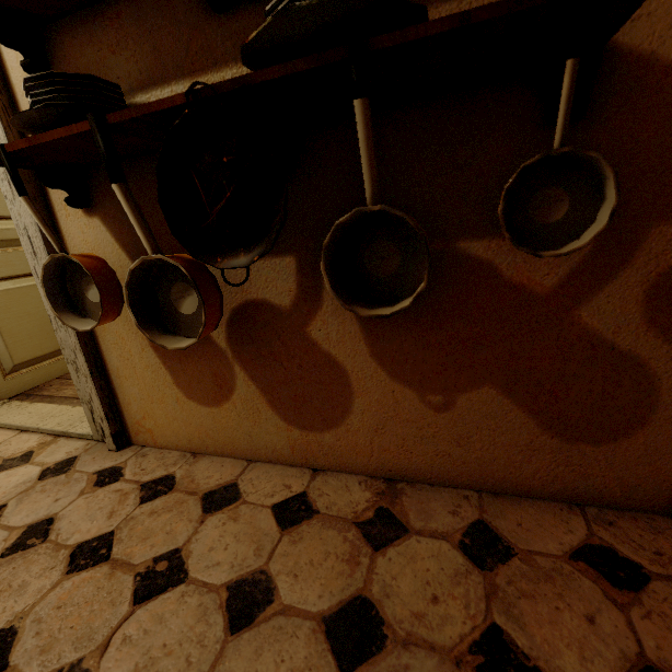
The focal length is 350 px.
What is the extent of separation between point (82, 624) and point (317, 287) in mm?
1053

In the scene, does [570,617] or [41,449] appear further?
[41,449]

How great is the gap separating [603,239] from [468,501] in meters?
0.81

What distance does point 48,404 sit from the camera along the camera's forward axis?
81.1 inches

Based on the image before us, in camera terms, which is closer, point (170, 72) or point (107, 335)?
point (170, 72)

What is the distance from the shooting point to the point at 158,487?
1.30 metres

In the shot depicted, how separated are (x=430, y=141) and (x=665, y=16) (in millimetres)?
455

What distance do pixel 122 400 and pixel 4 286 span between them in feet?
4.90

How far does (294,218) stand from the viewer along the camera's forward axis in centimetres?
102

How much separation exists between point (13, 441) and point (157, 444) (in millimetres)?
848

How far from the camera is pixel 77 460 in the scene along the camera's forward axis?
5.00 feet

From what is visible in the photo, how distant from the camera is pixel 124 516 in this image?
1.18 meters

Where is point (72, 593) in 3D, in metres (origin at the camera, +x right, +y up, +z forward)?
(-0.71, -0.69, 0.93)

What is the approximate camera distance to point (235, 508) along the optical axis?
1.16 metres

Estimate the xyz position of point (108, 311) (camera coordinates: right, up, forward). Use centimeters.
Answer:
(-71, 8, 109)

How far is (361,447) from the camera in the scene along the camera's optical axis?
122 centimetres

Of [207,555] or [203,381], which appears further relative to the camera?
[203,381]

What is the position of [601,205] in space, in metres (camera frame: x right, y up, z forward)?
(0.48, 0.24, 0.64)

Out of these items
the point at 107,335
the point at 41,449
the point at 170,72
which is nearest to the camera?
the point at 170,72

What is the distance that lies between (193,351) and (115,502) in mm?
602

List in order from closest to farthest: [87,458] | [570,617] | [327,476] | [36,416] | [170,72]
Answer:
[570,617] → [170,72] → [327,476] → [87,458] → [36,416]

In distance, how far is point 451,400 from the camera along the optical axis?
3.47ft

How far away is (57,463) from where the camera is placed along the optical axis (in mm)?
1517
